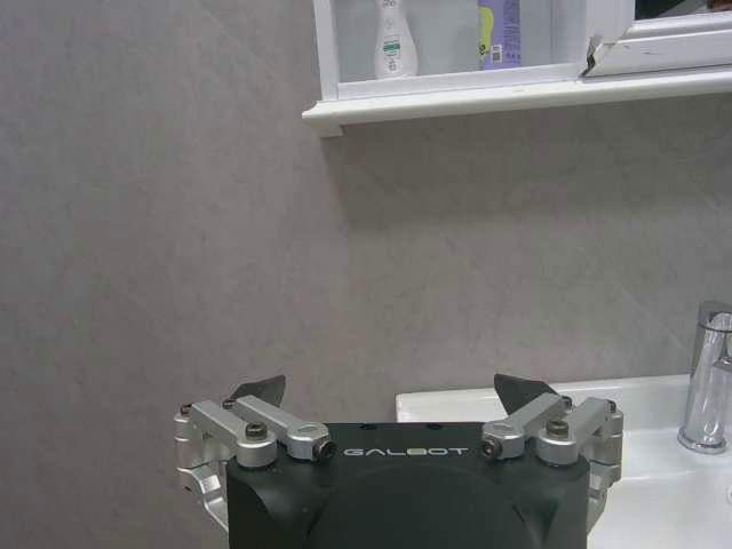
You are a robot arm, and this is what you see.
* **camera range to pixel x=674, y=122:** 0.61 m
* **pixel x=631, y=130 distance from viewpoint:** 0.61 m
* **pixel x=540, y=363 camera depth:** 0.69 m
* **depth at pixel x=358, y=253:** 0.67 m
* **line length pixel x=540, y=363 to pixel x=498, y=198:** 0.26 m
* **direct distance pixel x=358, y=253–pixel x=631, y=130:** 0.41 m
